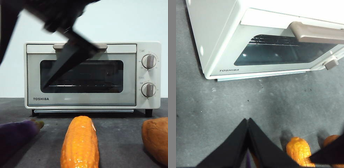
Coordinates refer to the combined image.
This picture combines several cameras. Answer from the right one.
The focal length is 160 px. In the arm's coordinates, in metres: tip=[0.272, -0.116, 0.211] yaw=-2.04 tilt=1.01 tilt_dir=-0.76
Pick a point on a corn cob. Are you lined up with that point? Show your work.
Corn cob: at (297, 151)
Where the gripper would land, going straight down: (202, 159)
Offset right in the image ≈ 0.176 m
Offset up in the image ≈ 0.020 m
Image right, in the arm's axes = (cos(yaw), sin(yaw)) = (cos(-2.04), sin(-2.04)) = (-0.452, -0.892)
Image up, in the arm's axes = (-sin(yaw), cos(yaw)) = (0.892, -0.452)
Move = offset right · image right + offset up · image up = 0.176 · (-0.452, -0.892) + 0.020 · (0.892, -0.452) = (-0.062, -0.166) m
Target = tip + move = (0.272, -0.116) + (-0.062, -0.166) = (0.210, -0.282) m
Distance to move = √((-0.062)² + (-0.166)²) = 0.177 m
Lined up (within 0.02 m)? 0.177 ≥ 0.02, so no
